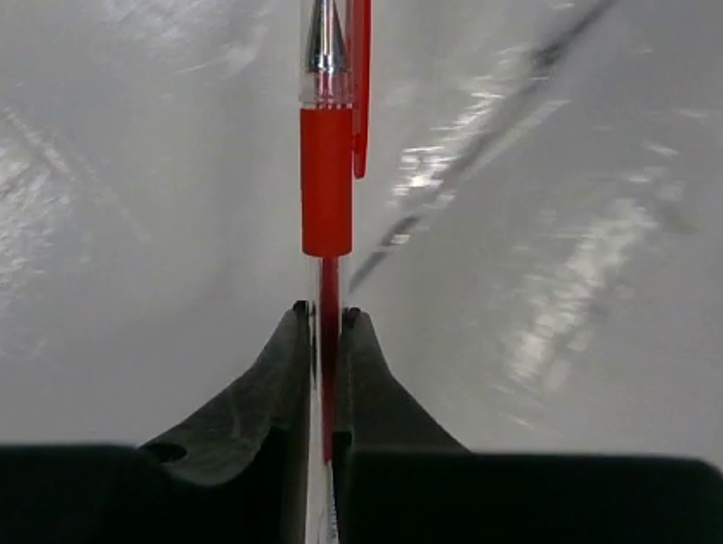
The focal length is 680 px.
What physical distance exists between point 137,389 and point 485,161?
0.382 ft

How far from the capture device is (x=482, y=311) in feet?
0.64

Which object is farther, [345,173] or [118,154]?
[118,154]

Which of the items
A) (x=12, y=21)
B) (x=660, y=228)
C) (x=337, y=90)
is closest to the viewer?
(x=337, y=90)

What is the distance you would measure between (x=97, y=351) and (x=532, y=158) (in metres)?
0.13

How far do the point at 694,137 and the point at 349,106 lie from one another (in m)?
0.12

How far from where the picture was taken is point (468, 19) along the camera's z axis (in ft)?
0.59

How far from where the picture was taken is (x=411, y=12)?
0.589 ft

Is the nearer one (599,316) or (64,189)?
(64,189)

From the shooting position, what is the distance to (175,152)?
180 millimetres

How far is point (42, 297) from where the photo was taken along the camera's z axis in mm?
183

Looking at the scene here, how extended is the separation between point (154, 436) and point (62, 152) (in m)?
0.08

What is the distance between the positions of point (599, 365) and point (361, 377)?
122mm

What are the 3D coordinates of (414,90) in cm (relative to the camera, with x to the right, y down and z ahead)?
(1.5, -5.0, 18.3)

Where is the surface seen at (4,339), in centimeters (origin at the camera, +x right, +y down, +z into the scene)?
(-9.7, 1.8, 18.4)

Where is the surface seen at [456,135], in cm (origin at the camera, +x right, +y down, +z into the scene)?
(2.6, -3.8, 18.7)

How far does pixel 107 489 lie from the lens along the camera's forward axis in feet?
0.11

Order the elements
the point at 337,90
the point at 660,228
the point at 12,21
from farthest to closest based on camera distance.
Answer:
the point at 660,228
the point at 12,21
the point at 337,90

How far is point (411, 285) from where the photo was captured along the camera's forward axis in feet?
0.63

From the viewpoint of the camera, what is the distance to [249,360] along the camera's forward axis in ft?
0.63

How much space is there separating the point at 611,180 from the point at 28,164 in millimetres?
161

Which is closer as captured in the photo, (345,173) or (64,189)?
(345,173)

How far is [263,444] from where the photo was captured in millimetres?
79
